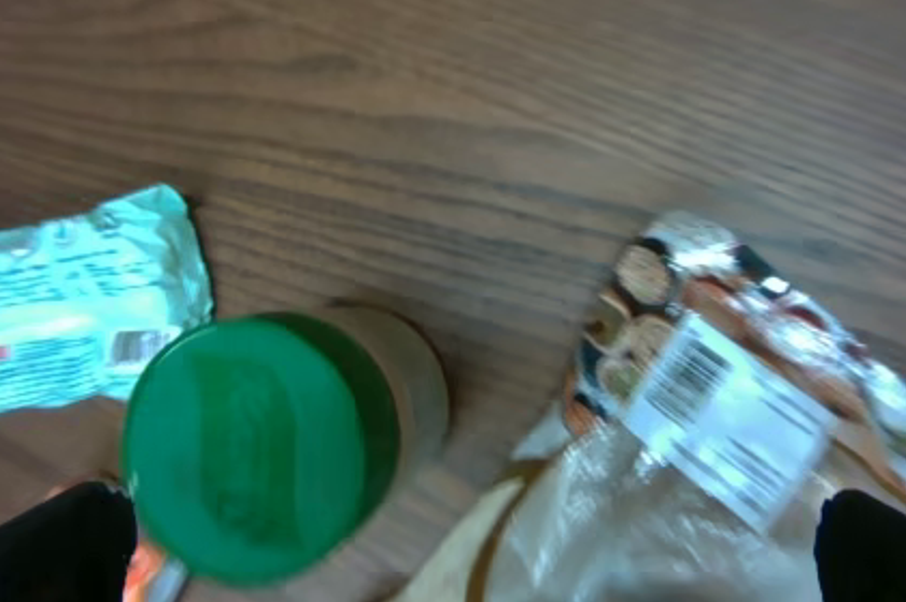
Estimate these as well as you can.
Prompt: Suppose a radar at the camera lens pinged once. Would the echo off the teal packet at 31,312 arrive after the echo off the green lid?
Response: yes

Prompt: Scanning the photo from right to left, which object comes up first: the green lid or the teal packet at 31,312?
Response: the green lid

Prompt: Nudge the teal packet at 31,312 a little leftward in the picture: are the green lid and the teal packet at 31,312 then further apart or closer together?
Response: further apart

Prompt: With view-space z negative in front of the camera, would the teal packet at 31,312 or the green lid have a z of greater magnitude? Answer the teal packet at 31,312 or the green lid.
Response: the teal packet

